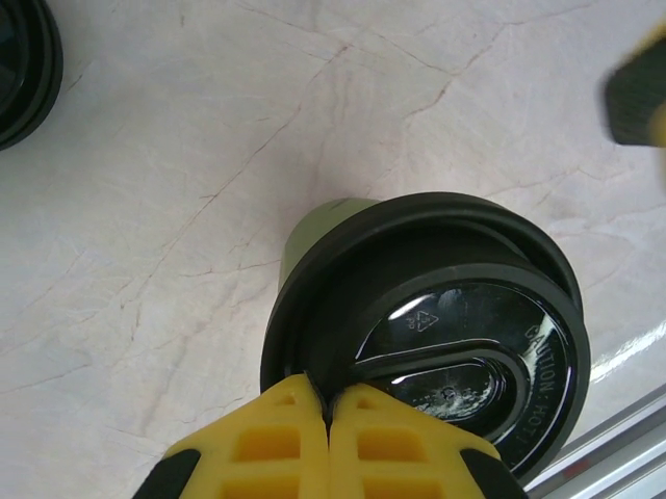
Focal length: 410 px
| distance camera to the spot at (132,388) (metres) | 0.223 |
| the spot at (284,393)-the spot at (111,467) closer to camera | spot at (284,393) |
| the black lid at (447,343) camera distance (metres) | 0.089 |
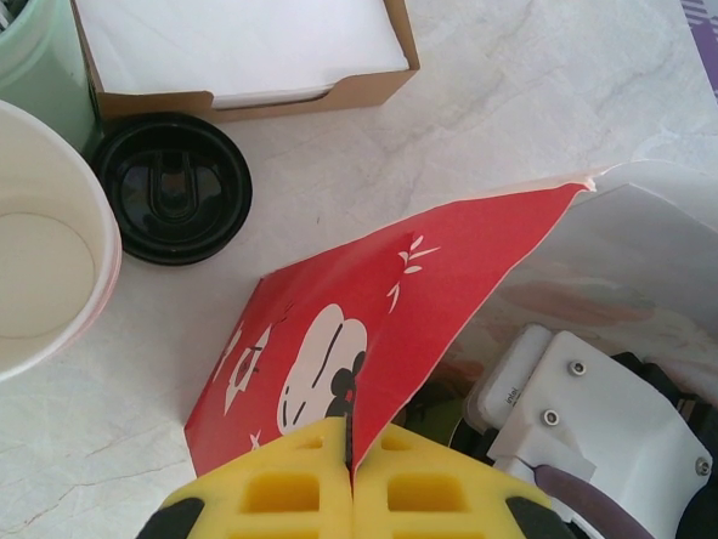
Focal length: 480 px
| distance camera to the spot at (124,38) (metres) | 0.264 |
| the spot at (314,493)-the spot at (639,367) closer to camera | spot at (314,493) |
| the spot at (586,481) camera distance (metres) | 0.144 |
